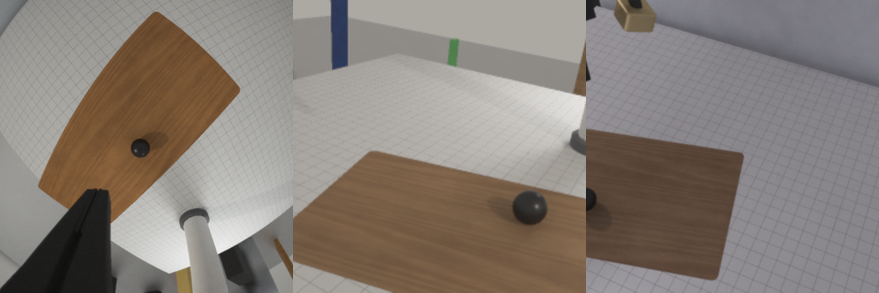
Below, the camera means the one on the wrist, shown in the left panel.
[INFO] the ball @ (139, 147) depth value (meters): 0.319
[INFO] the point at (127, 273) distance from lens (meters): 1.928
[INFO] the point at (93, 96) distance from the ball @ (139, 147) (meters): 0.146
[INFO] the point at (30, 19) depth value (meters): 0.239
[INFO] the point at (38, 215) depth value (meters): 1.491
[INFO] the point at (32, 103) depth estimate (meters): 0.321
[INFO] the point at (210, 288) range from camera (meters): 0.200
